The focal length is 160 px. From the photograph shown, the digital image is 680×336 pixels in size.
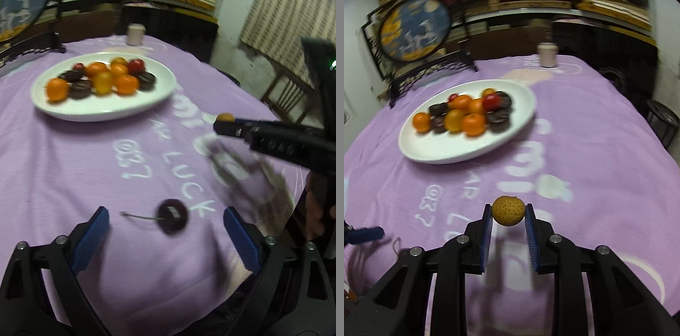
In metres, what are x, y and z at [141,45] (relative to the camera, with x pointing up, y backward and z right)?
(0.473, -0.471, -0.099)

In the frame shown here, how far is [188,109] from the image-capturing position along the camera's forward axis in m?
0.254

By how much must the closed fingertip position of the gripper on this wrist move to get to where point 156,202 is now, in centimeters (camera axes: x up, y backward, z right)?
(-0.2, -2.2, -0.9)

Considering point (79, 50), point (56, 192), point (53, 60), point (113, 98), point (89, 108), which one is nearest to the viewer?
point (56, 192)

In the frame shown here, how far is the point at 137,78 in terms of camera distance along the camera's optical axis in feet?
0.779

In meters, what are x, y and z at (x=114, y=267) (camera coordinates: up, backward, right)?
(-0.082, -0.106, -0.043)

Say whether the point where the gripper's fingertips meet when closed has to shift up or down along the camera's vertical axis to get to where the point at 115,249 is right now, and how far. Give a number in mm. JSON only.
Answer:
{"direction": "down", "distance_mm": 37}

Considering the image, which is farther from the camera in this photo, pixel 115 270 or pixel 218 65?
pixel 218 65

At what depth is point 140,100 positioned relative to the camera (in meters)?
0.234

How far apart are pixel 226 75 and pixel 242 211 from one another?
1.621m

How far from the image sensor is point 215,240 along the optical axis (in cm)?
13.5

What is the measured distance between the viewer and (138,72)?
0.782 ft

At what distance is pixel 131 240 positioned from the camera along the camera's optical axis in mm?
124

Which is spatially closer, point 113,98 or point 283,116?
point 113,98

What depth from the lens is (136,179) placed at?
16.3 cm

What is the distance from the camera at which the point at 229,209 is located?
4.28 inches

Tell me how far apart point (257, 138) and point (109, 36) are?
4.424 ft

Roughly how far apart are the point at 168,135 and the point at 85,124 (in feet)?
0.378

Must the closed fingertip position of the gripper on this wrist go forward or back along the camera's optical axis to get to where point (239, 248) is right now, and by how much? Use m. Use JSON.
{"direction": "back", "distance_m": 0.047}

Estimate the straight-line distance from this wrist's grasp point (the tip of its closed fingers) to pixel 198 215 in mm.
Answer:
41

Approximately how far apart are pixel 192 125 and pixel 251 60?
1491 millimetres

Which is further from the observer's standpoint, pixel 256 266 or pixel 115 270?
pixel 115 270

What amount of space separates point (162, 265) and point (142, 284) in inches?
0.92

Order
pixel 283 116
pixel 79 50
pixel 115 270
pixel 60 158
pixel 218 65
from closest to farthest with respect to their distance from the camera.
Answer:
pixel 115 270, pixel 60 158, pixel 79 50, pixel 283 116, pixel 218 65

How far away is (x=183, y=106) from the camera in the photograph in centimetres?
25.9

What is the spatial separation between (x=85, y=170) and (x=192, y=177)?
11.9cm

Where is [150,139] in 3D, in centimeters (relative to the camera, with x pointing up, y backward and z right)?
(3.7, -19.9, -2.2)
